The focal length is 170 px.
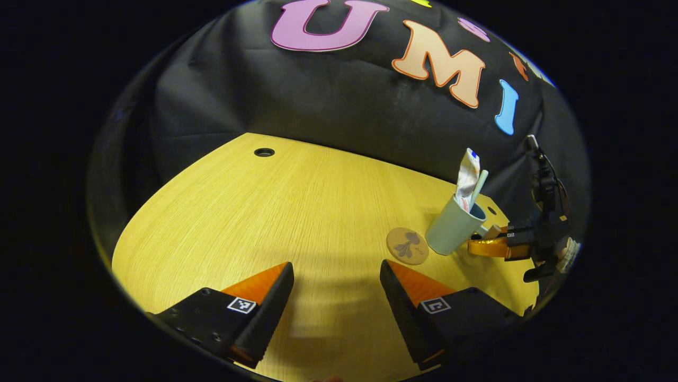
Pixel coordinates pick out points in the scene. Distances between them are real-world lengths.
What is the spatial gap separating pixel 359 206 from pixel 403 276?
0.704ft

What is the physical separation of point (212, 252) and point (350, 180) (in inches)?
12.75

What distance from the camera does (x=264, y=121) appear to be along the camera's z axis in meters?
0.465

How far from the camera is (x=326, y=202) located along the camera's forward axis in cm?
30.6

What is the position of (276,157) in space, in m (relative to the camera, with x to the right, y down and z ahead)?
(-0.157, -0.107, 0.397)

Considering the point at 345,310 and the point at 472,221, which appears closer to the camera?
the point at 345,310

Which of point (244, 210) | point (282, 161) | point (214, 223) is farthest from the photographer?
point (282, 161)

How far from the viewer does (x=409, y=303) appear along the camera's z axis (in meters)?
0.077

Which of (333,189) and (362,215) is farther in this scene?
(333,189)

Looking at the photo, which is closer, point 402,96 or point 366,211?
point 366,211

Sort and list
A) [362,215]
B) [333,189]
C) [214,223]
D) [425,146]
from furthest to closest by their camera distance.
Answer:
[425,146]
[333,189]
[362,215]
[214,223]

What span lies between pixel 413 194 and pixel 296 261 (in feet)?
1.142

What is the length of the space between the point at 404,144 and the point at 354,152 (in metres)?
0.171

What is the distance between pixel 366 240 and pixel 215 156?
40.5 cm

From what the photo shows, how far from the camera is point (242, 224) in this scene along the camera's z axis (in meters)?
0.214

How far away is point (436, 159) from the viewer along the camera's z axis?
1.720 ft

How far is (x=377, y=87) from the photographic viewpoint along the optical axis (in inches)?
14.85

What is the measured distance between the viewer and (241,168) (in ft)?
1.047

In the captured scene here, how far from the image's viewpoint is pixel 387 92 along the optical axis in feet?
1.267

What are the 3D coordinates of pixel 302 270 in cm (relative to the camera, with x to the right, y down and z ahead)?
(-4.4, 10.5, 18.5)

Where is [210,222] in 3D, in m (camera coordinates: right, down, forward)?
(-0.190, 0.045, 0.194)

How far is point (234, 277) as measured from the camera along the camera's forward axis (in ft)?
0.478

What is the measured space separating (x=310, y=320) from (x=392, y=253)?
6.49 inches
